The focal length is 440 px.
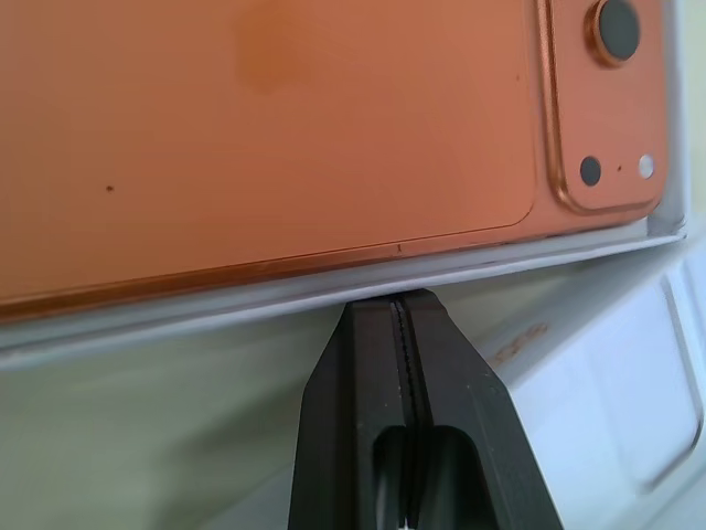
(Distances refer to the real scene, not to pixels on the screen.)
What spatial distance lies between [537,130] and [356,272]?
0.054m

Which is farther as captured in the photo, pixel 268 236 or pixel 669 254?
pixel 669 254

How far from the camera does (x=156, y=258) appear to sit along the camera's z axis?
7.0cm

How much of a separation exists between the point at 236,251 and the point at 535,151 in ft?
0.229

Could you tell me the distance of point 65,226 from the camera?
2.60 inches

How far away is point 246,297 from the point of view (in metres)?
0.078

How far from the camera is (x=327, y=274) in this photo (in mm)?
81

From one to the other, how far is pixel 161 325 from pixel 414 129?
0.058 meters

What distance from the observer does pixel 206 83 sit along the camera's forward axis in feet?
0.237

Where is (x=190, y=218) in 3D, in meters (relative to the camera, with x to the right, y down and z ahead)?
(-0.026, -0.008, 0.071)

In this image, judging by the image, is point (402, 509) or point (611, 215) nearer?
point (402, 509)

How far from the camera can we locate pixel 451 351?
6.9 cm

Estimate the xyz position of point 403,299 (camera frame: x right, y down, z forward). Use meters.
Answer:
(0.010, 0.006, 0.079)

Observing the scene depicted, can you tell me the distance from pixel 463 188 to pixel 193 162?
0.172 ft

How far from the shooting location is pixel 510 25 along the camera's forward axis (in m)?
0.094

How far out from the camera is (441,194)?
0.286 feet

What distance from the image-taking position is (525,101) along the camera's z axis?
0.315ft

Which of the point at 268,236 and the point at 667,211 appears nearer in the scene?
the point at 268,236

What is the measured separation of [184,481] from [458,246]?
0.259 feet

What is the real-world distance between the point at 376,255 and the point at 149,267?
4.0 centimetres

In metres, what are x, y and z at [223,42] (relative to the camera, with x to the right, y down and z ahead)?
(-0.021, -0.038, 0.073)
